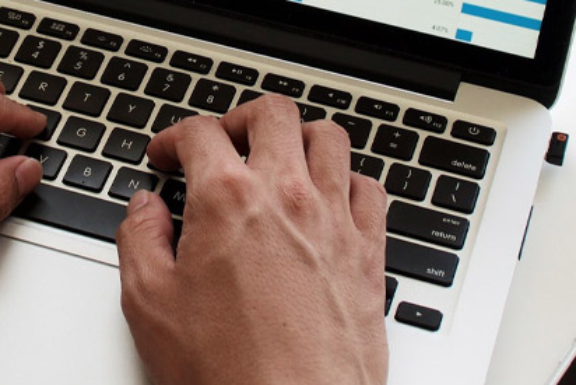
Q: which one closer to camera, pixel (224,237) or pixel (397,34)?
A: Pixel (224,237).
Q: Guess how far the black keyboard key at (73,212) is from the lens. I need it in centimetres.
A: Roughly 53.0 cm from the viewpoint.
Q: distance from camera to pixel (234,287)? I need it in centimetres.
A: Looks like 46.6 cm.
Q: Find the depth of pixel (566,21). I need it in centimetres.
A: About 52.2 cm.
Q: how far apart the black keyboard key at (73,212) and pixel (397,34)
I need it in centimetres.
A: Roughly 16.0 cm in a straight line.
